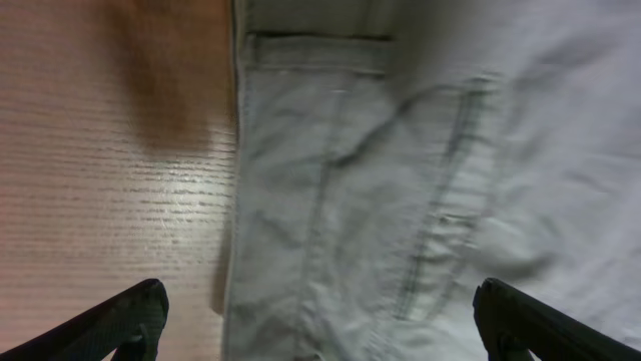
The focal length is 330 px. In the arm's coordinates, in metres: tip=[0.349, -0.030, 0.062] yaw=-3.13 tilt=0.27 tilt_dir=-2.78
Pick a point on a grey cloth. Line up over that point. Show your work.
Grey cloth: at (439, 156)
Going straight down, the gripper lands at: (283, 198)
Error right in the picture: about 0.081 m
Error up in the picture: about 0.018 m
Picture right, in the arm's axes = (cos(yaw), sin(yaw)) = (cos(-3.13), sin(-3.13)) = (-1.000, -0.012)
Picture up, in the arm's axes = (-sin(yaw), cos(yaw)) = (0.012, -1.000)
Move = error right * picture right + error up * picture up = 0.081 * (-1.000, -0.012) + 0.018 * (0.012, -1.000) = (-0.081, -0.019) m
New position = tip + move = (0.349, -0.030) + (-0.081, -0.019) = (0.268, -0.049) m
Length of the move = sqrt((-0.081)^2 + (-0.019)^2) = 0.083 m
Lined up before moving (within 0.02 m)? 0.083 >= 0.02, so no
